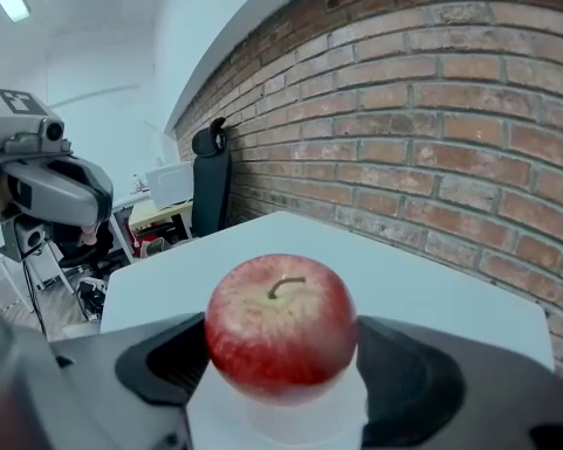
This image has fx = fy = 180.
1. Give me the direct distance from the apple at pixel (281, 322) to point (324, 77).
54.1 cm.
